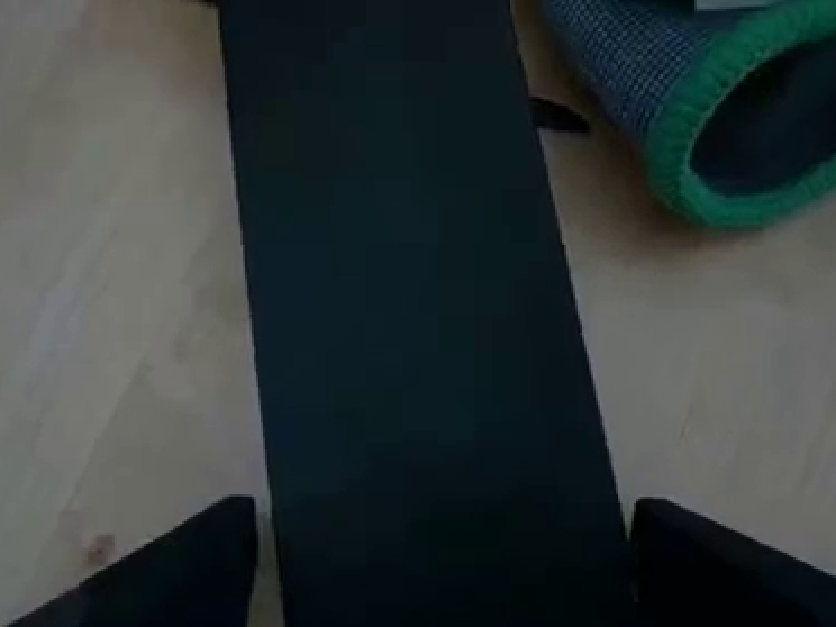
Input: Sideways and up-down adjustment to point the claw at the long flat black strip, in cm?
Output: Adjust 0.5 cm to the left and 1.8 cm up.
